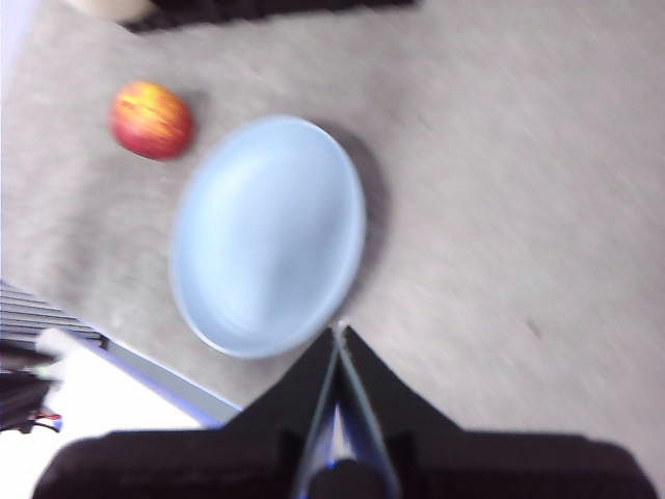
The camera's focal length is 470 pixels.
Hey, is the plate at pixel (269, 235) within 30 inches of your fingertips right now? True or false?
Answer: true
Compute the x-y correction (gripper frame, no approach) needed to point the gripper at the apple at pixel (151, 121). Use inches. Reply in plain English.
Answer: 7.1 inches to the left and 0.9 inches up in the tool frame.
Along the approach direction, how far must the gripper still advance to reach the apple at pixel (151, 121)? Use inches. Tell me briefly.
Answer: Looks like 13.6 inches.
